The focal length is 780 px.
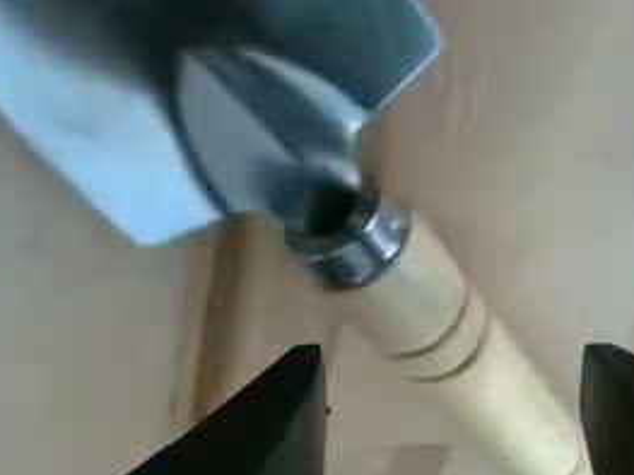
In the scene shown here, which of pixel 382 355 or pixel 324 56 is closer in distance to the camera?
pixel 324 56

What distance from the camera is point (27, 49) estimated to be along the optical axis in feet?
0.295

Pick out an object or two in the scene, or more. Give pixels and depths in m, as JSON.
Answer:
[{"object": "trowel", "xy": [473, 391], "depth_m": 0.129}]

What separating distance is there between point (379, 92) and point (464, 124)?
0.016m

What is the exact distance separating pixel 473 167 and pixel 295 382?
4.2 centimetres

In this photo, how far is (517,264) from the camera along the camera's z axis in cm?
12.5

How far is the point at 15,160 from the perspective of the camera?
0.331ft

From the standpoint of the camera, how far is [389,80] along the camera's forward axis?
9.8 centimetres

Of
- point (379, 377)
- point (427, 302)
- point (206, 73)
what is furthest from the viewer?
point (379, 377)

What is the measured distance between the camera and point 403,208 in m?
0.113

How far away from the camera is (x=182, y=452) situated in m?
0.075

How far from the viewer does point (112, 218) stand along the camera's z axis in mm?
103

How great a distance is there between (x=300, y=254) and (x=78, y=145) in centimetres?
3.1

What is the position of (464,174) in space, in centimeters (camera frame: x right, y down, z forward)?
(2.2, -0.9, 11.3)

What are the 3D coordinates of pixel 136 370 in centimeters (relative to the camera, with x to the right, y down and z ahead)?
(-2.7, 2.1, 12.5)

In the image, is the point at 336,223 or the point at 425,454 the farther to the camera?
the point at 425,454

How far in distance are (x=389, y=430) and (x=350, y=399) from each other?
0.51 inches

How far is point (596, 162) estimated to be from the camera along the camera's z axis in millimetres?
115
